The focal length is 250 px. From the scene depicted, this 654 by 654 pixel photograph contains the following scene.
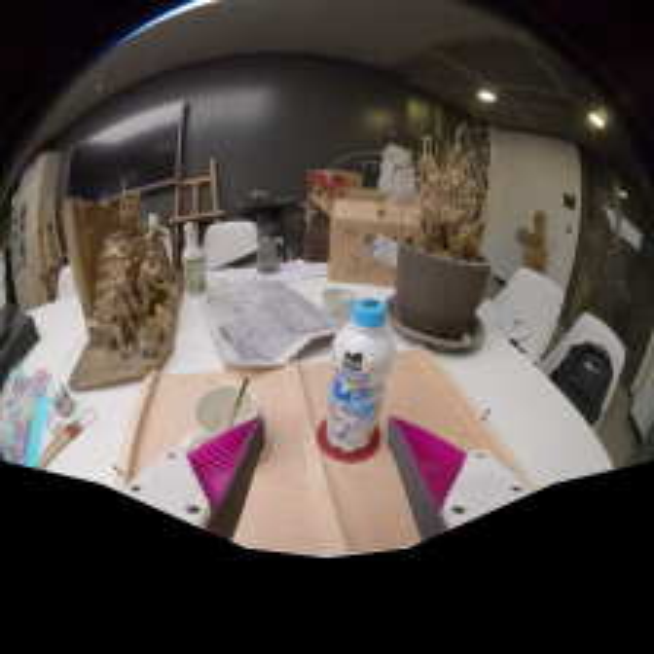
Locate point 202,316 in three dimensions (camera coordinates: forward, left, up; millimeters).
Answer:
(610, 328, 23)

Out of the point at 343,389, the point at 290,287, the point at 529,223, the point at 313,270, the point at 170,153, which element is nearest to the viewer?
the point at 343,389

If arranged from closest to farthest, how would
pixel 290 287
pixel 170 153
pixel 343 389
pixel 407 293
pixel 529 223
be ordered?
1. pixel 343 389
2. pixel 407 293
3. pixel 290 287
4. pixel 170 153
5. pixel 529 223

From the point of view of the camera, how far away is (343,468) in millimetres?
292

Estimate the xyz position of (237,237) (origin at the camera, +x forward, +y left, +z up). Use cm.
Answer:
(155.4, 60.3, 58.3)

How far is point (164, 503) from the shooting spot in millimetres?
56

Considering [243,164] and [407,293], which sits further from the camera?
[243,164]

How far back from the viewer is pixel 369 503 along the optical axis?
0.248 metres

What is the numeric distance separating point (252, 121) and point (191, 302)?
2056 mm

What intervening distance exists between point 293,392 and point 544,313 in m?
1.360

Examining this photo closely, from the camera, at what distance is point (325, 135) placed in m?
1.936

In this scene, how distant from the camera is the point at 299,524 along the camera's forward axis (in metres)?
0.221

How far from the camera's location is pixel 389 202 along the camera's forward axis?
0.821m

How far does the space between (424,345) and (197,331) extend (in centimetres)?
52.7

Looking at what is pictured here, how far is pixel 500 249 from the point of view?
124.39 inches

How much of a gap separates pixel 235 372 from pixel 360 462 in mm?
273

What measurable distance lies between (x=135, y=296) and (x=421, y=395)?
680 millimetres

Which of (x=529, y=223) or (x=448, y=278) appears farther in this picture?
(x=529, y=223)

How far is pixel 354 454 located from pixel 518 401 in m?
0.353

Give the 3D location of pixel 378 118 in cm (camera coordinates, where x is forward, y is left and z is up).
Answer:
(193.9, -51.4, 215.6)

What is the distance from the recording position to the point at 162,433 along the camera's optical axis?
30.1cm

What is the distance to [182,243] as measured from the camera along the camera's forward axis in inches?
80.49

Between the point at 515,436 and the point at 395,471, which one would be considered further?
the point at 515,436
